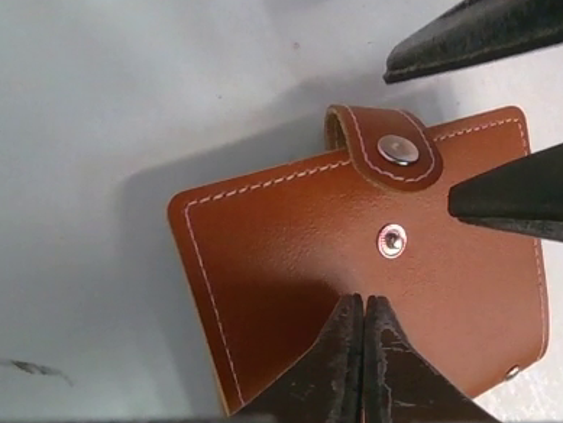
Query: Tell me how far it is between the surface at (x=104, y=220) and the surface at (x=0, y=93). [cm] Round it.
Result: ~3 cm.
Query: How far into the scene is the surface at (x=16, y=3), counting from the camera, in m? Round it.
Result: ~0.13 m.
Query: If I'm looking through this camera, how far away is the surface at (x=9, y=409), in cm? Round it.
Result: ~13 cm.
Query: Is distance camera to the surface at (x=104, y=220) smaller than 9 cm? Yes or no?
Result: No.
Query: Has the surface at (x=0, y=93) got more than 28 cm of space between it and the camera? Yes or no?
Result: No.
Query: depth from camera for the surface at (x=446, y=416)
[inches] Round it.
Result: ~3 in.
